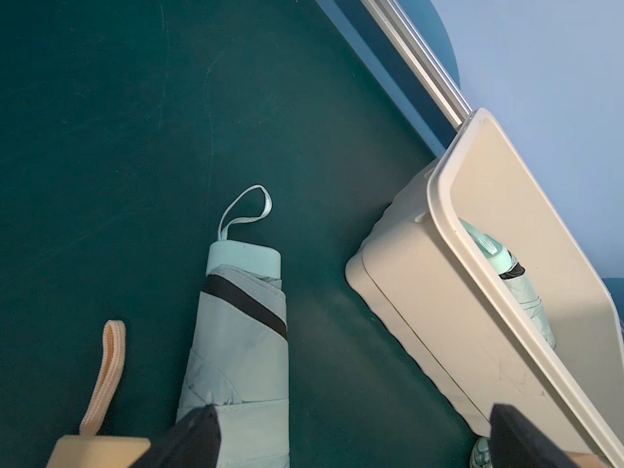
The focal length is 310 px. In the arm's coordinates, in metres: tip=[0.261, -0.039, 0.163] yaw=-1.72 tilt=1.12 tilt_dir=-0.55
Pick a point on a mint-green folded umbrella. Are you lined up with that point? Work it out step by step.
Mint-green folded umbrella: at (241, 343)
Going straight down, the gripper lands at: (226, 407)
Offset right in the image ≈ 0.004 m
Offset up in the image ≈ 0.032 m
Image right, in the arm's axes = (cos(yaw), sin(yaw)) = (cos(-1.72), sin(-1.72)) = (-0.149, -0.989)
Image up, in the arm's axes = (-sin(yaw), cos(yaw)) = (0.989, -0.149)
Move = offset right × image right + offset up × image up = 0.004 × (-0.149, -0.989) + 0.032 × (0.989, -0.149) = (0.031, -0.009) m
Goal = tip + move = (0.261, -0.039) + (0.031, -0.009) = (0.292, -0.048) m
Distance to move = √(0.031² + (-0.009)²) = 0.032 m
Lined up (within 0.02 m)? 0.032 ≥ 0.02, so no
